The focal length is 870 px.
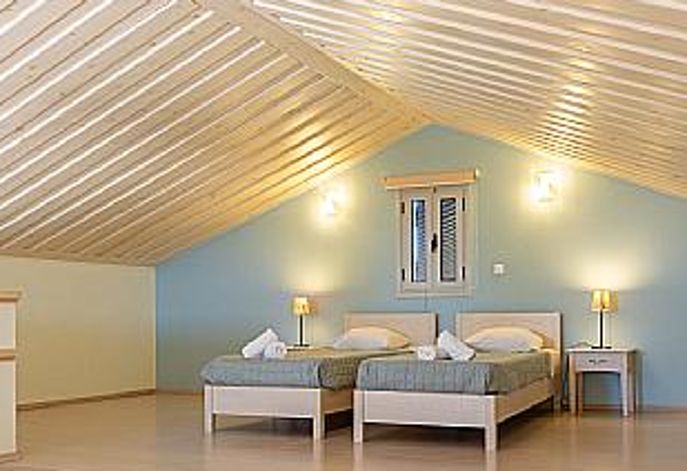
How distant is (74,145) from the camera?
6.66 m

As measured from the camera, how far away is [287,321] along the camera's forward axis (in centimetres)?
912

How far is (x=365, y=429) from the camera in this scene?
6.60 meters

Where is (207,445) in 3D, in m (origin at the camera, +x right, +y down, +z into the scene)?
(-0.90, 1.41, 5.83)

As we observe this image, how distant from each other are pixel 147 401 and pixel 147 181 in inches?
97.9

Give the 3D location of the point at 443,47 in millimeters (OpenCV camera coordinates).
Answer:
(537, -981, 4652)

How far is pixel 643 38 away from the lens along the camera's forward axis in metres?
3.31

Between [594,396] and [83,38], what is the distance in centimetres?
505

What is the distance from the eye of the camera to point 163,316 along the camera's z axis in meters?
9.80

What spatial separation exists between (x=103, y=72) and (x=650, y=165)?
150 inches

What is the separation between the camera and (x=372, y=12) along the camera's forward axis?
4.40 meters

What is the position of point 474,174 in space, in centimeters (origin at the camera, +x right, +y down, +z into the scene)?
(127, -58, 834)

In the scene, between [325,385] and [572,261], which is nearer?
[325,385]

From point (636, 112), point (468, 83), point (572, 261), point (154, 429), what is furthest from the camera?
point (572, 261)

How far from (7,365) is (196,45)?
7.70ft

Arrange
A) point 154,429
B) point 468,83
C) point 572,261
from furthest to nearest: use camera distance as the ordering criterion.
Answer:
1. point 572,261
2. point 154,429
3. point 468,83

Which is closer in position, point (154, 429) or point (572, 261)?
point (154, 429)

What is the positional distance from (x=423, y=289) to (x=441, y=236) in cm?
55

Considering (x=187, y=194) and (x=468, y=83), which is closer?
(x=468, y=83)

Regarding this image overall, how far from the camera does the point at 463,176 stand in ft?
27.4

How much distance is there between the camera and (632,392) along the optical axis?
7301 millimetres

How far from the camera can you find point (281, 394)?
241 inches

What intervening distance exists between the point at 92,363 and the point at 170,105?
139 inches
